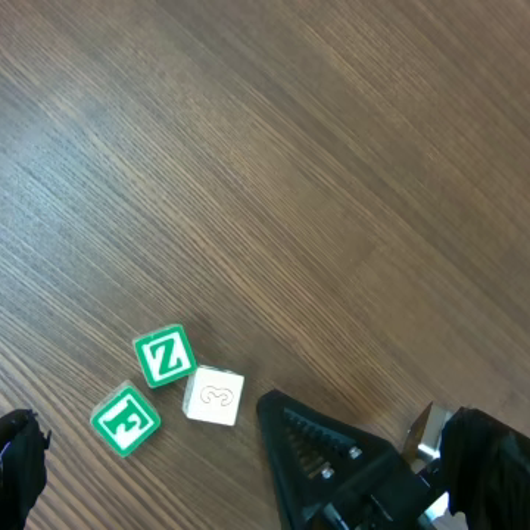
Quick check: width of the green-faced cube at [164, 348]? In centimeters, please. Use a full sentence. From the image, the width of the green-faced cube at [164, 348] is estimated at 2.9 centimeters.
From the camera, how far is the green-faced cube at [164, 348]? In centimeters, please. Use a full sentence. In camera coordinates, the green-faced cube at [164, 348] has a depth of 28.0 centimeters.
